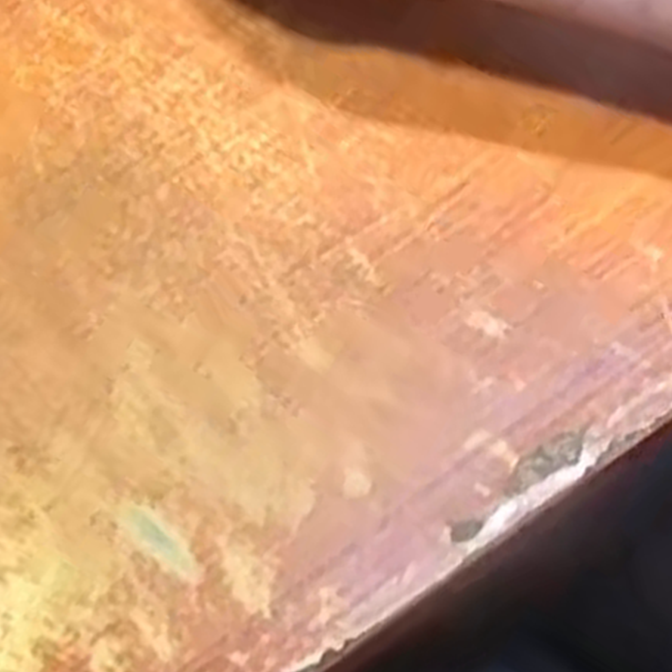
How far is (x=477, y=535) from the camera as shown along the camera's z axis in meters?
0.306

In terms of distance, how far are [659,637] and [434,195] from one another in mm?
261

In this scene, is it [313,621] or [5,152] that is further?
[5,152]

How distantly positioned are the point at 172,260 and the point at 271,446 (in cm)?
6.6

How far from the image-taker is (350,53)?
14.38 inches

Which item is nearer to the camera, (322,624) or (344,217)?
(322,624)

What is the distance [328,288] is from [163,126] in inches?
3.15

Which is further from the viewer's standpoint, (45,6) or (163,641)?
(45,6)

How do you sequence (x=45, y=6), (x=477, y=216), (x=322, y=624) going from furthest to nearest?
(x=45, y=6)
(x=477, y=216)
(x=322, y=624)

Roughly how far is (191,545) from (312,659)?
0.044 meters

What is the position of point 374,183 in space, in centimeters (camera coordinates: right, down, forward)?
(1.1, -4.5, 34.7)

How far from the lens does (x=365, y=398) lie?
1.056 feet

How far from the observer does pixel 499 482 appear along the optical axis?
309 mm

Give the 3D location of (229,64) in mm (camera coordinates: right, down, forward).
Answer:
(-34, -87, 372)

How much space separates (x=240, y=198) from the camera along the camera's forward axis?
0.351 meters

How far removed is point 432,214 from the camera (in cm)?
34.0

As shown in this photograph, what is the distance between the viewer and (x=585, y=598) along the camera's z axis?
526 millimetres

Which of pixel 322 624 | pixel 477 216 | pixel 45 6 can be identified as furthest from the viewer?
pixel 45 6

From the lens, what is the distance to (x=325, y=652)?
29.8 centimetres

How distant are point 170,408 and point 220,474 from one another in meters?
0.024

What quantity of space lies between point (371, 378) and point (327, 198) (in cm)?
5.9

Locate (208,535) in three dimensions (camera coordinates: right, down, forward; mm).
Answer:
(-33, 52, 314)

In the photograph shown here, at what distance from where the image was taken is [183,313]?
338mm
